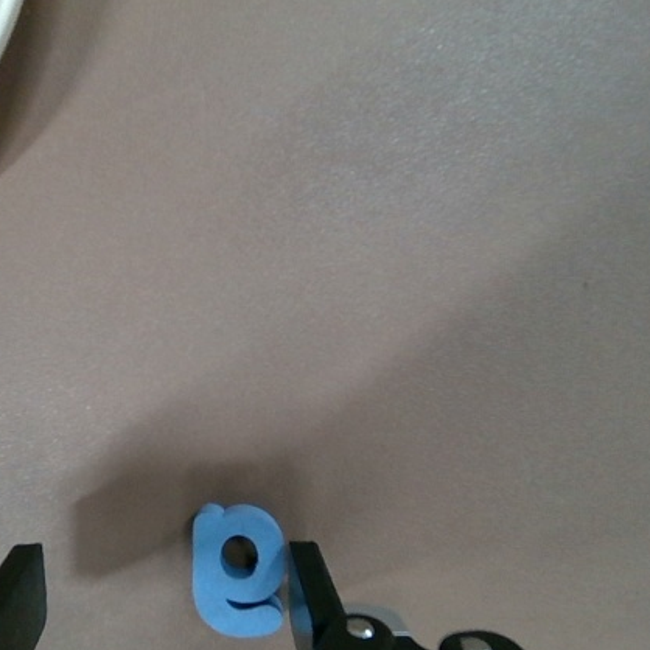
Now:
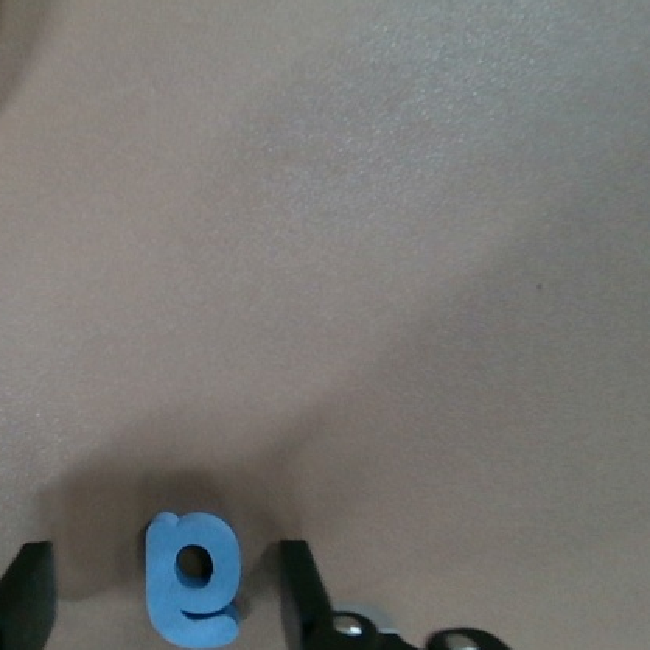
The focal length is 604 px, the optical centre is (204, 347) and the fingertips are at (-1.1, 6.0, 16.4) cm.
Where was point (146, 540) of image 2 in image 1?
[193, 531]
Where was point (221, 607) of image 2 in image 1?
[265, 597]
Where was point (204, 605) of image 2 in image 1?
[249, 595]
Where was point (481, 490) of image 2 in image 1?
[523, 487]
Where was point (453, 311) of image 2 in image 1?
[497, 309]
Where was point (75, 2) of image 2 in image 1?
[128, 9]
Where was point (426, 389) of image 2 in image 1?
[470, 386]
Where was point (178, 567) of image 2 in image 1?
[223, 557]
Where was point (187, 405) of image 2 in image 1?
[233, 398]
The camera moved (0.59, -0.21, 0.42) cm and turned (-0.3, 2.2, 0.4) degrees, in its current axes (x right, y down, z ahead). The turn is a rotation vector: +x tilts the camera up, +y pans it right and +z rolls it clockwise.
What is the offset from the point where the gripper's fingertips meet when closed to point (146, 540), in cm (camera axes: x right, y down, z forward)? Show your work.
In image 1: (193, 531)
Lens distortion: small
With the camera's turn undone = (193, 531) rotated by (0.3, -2.2, -0.4) degrees = (171, 528)
Disparity in x = 171 − 146 = 25 px
Pixels from centre = 171 − 204 = -33 px
Depth = (focal length × move right − pixels from centre × move ahead) ÷ disparity = (604 × 0.59 − (-33) × 0.42) ÷ 25 = (356.36 − (-13.86)) ÷ 25 = 370.22 ÷ 25 = 14.8 cm
Right of the camera = (x − centre x) × depth ÷ focal length = (146 − 204) × 14.8 ÷ 604 = -1.4 cm
Down from the camera = (y − centre y) × depth ÷ focal length = (540 − 347) × 14.8 ÷ 604 = 4.7 cm
From the fingertips = (right, down, depth) − fingertips = (-1.4, 4.7, 14.8) − (-1.1, 6.0, 16.4) = (-0.3, -1.3, -1.6) cm
Between the fingers? maybe
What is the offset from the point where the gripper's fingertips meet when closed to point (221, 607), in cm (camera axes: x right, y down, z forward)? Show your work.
In image 1: (265, 597)
Lens distortion: small
With the camera's turn undone = (265, 597) rotated by (0.3, -2.2, -0.4) degrees = (243, 592)
Disparity in x = 243 − 221 = 22 px
Pixels from centre = 243 − 204 = 39 px
Depth = (focal length × move right − pixels from centre × move ahead) ÷ disparity = (604 × 0.59 − 39 × 0.42) ÷ 22 = (356.36 − 16.38) ÷ 22 = 339.98 ÷ 22 = 15.5 cm
Right of the camera = (x − centre x) × depth ÷ focal length = (221 − 204) × 15.5 ÷ 604 = 0.4 cm
Down from the camera = (y − centre y) × depth ÷ focal length = (607 − 347) × 15.5 ÷ 604 = 6.7 cm
From the fingertips = (right, down, depth) − fingertips = (0.4, 6.7, 15.5) − (-1.1, 6.0, 16.4) = (1.5, 0.7, -0.9) cm
Between the fingers? yes
